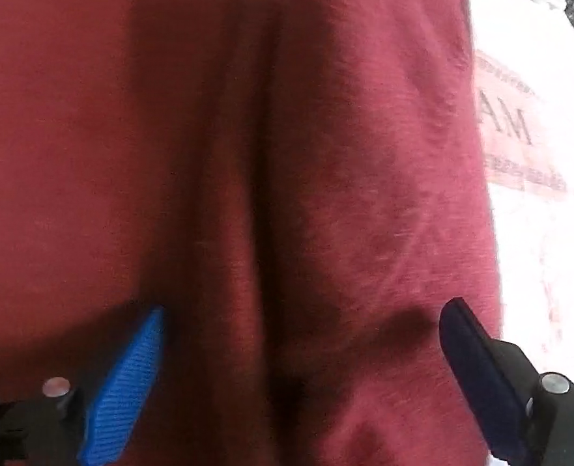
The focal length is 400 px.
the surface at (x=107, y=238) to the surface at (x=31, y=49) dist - 8.0 centimeters.
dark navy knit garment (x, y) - Not visible.
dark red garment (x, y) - (x=110, y=176)
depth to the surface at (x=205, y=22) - 15.5 centimeters.
